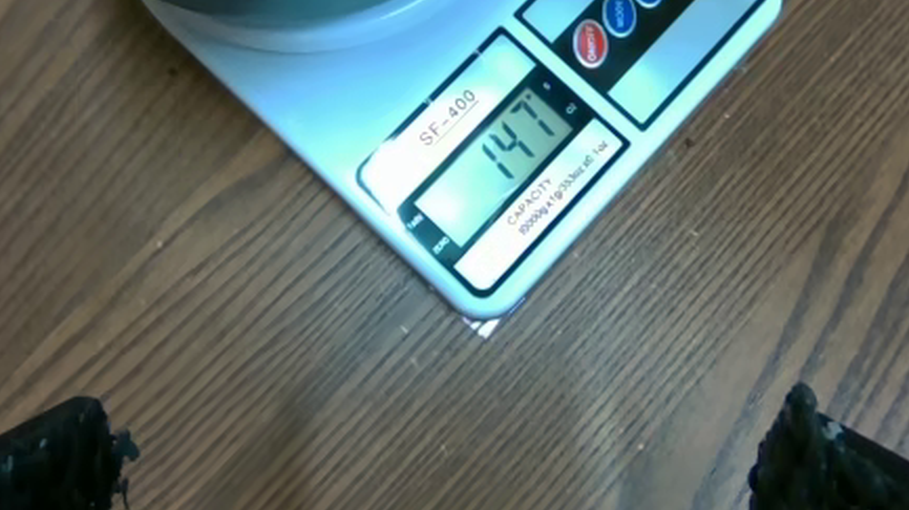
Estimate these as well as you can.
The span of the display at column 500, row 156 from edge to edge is 2.1 centimetres.
